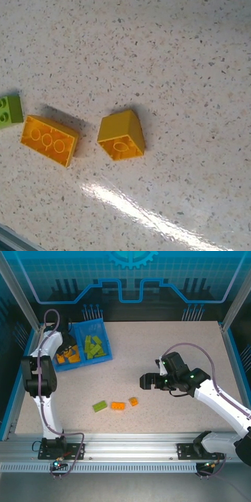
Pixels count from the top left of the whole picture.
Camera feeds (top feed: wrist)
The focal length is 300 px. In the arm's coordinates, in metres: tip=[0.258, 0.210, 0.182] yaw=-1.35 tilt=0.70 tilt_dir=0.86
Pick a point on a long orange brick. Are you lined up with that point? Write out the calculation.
Long orange brick: at (48, 141)
Spot straight below the gripper: (208, 150)
Error right in the picture ≈ -0.150 m
Error up in the picture ≈ 0.005 m
Picture right, in the arm's axes = (cos(yaw), sin(yaw)) = (cos(-1.35), sin(-1.35)) = (0.219, -0.976)
Picture up, in the arm's axes = (-sin(yaw), cos(yaw)) = (0.976, 0.219)
Move = error right × picture right + error up × picture up = -0.150 × (0.219, -0.976) + 0.005 × (0.976, 0.219) = (-0.028, 0.147) m
New position = tip + move = (0.258, 0.210) + (-0.028, 0.147) = (0.230, 0.357) m
Distance to move = √((-0.028)² + 0.147²) = 0.150 m
Lined up (within 0.02 m)? 0.150 ≥ 0.02, so no
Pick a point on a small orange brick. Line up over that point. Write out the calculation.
Small orange brick: at (121, 134)
Spot straight below the gripper: (208, 150)
Error right in the picture ≈ -0.065 m
Error up in the picture ≈ 0.013 m
Picture right, in the arm's axes = (cos(yaw), sin(yaw)) = (cos(-1.35), sin(-1.35)) = (0.219, -0.976)
Picture up, in the arm's axes = (-sin(yaw), cos(yaw)) = (0.976, 0.219)
Move = error right × picture right + error up × picture up = -0.065 × (0.219, -0.976) + 0.013 × (0.976, 0.219) = (-0.002, 0.066) m
New position = tip + move = (0.258, 0.210) + (-0.002, 0.066) = (0.256, 0.276) m
Distance to move = √((-0.002)² + 0.066²) = 0.066 m
Lined up to begin with (within 0.02 m)? 0.066 ≥ 0.02, so no
